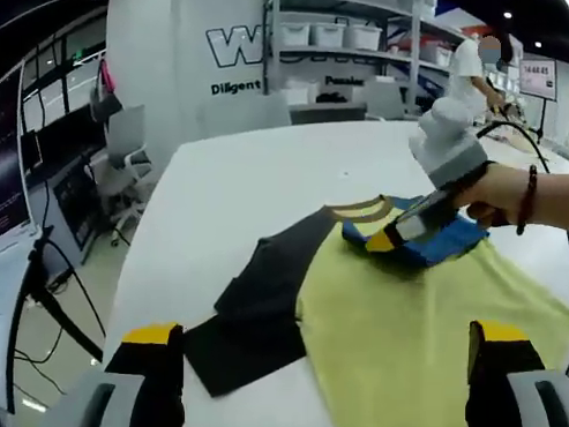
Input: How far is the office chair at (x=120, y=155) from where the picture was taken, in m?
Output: 1.71 meters
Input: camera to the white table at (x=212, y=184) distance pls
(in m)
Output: 0.58 meters
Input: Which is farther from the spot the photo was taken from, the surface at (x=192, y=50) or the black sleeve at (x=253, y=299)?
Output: The surface at (x=192, y=50)
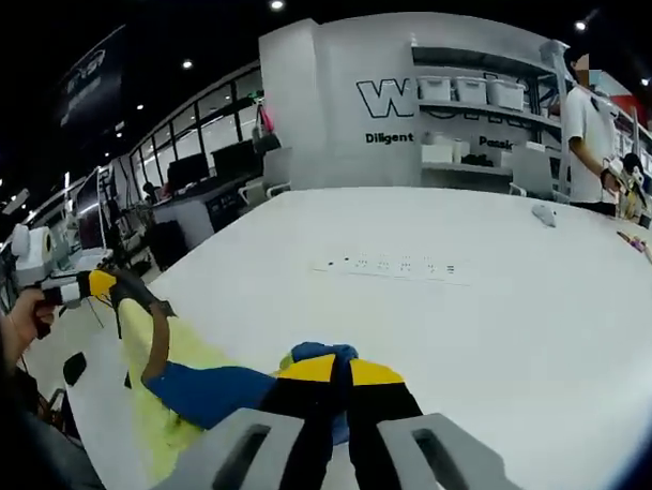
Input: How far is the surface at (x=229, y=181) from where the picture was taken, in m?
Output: 2.12 meters
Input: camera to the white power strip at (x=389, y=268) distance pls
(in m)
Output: 0.40 meters
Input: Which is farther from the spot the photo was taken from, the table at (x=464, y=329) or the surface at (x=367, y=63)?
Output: The surface at (x=367, y=63)
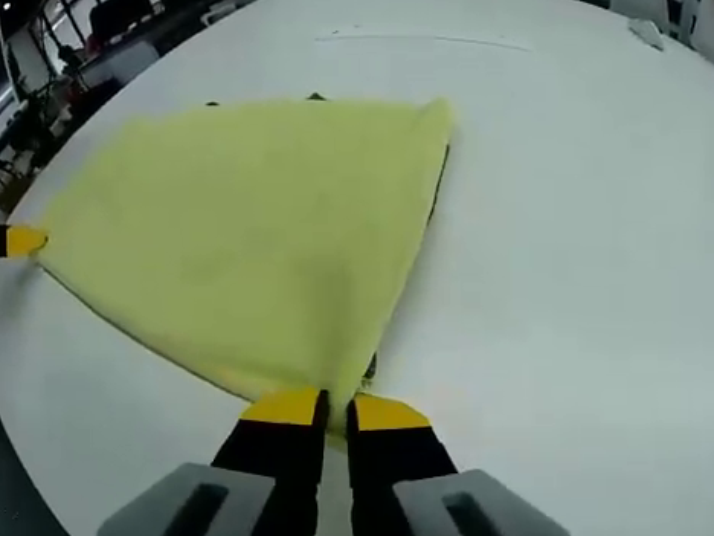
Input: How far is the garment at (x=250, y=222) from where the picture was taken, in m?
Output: 0.17 meters
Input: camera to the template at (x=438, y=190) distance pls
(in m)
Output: 0.17 meters
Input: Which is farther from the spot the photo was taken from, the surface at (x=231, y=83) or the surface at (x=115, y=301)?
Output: The surface at (x=231, y=83)
